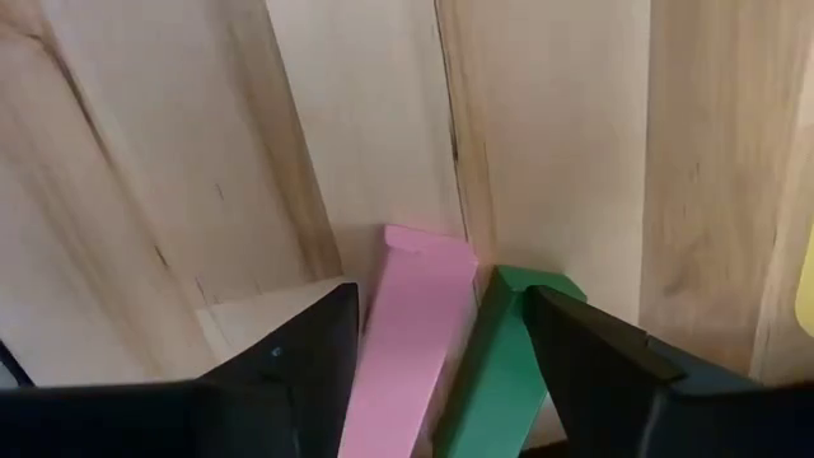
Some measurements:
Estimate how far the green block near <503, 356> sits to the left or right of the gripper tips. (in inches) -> 0.5 inches to the right, more or less.
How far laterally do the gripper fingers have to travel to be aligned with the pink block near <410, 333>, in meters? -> For the pink block near <410, 333>: 0.012 meters to the left.
